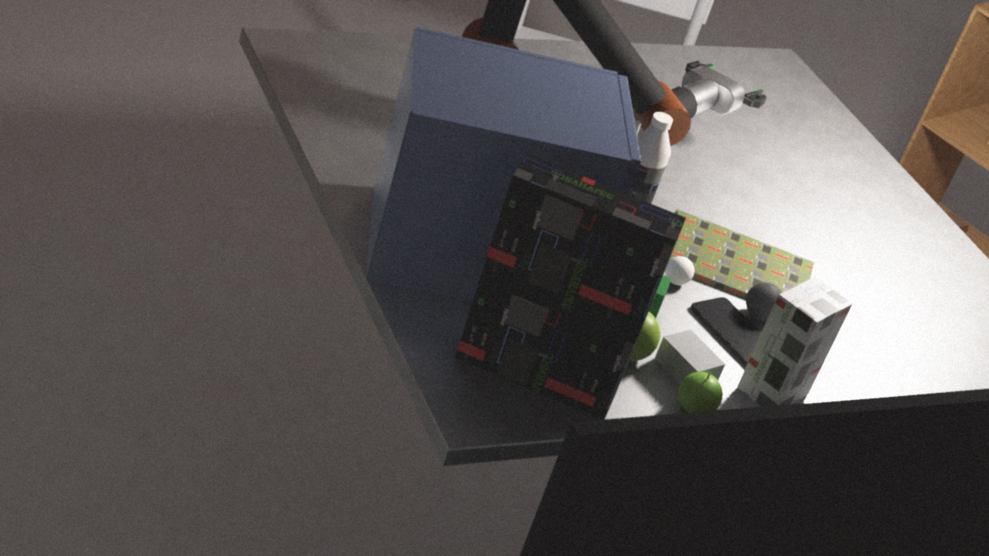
Depth reading at the book near (736, 258)?
A. 0.8 metres
B. 0.5 metres
C. 1.4 metres
D. 2.5 metres

D. 2.5 metres

camera to the phone near (729, 326) distance pls
A. 1.4 metres
B. 2.3 metres
C. 0.9 metres
D. 0.5 metres

B. 2.3 metres

depth of the box near (794, 344)
A. 2.1 metres
B. 3.7 metres

A. 2.1 metres

how much further is the point at (141, 148) than the point at (340, 67) from the cam
A. 0.3 metres
B. 0.5 metres
C. 1.0 metres
D. 1.8 metres

C. 1.0 metres

What distance separates the phone near (729, 326) from the box near (794, 344)?
A. 0.3 metres
B. 0.2 metres

B. 0.2 metres

Tell me how far it is between the book near (736, 258) and the point at (321, 159).
A. 0.4 metres
B. 0.7 metres
C. 0.2 metres
D. 0.1 metres

B. 0.7 metres

How far is the point at (432, 527) from where the picture was taken?
A. 1.6 metres
B. 2.9 metres

B. 2.9 metres

